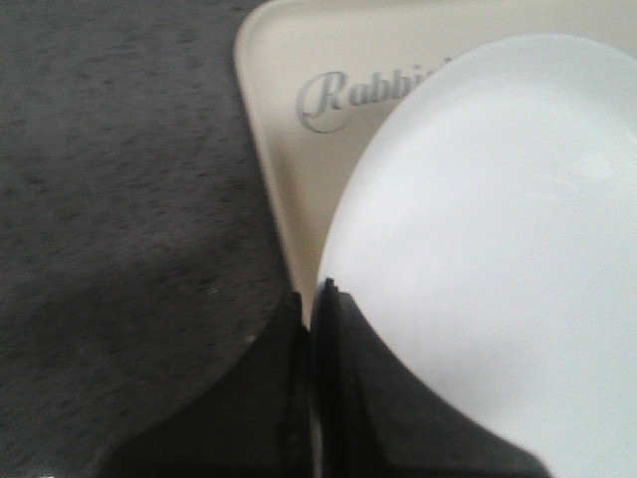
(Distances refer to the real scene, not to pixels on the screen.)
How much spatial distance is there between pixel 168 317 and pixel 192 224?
0.041 meters

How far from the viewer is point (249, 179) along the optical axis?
9.12 inches

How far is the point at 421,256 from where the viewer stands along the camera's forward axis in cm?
16.6

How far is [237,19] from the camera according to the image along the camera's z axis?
0.818 feet

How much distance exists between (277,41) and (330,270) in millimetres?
141

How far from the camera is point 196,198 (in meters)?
0.221

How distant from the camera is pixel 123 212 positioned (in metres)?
0.210

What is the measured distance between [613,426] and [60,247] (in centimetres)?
22.9

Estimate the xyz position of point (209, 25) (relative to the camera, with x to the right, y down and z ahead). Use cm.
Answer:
(-5.4, -9.5, 24.4)

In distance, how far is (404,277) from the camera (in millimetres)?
164

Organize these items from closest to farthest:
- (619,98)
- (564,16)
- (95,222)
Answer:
1. (619,98)
2. (95,222)
3. (564,16)

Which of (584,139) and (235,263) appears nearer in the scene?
(584,139)

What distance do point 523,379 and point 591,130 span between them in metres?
0.097

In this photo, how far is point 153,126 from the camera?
0.223 metres

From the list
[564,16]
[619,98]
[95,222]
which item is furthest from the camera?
[564,16]

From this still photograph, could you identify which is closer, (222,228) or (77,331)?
(77,331)

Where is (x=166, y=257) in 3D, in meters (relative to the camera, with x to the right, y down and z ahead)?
(-0.066, 0.017, 0.211)

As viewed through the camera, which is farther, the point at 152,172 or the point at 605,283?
the point at 152,172

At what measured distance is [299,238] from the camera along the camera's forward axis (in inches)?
9.02

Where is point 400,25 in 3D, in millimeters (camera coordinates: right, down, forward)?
(46, -109, 279)

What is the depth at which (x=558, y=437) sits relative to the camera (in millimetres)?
184

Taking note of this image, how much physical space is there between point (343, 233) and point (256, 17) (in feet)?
0.484

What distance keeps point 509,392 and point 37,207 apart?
0.196m
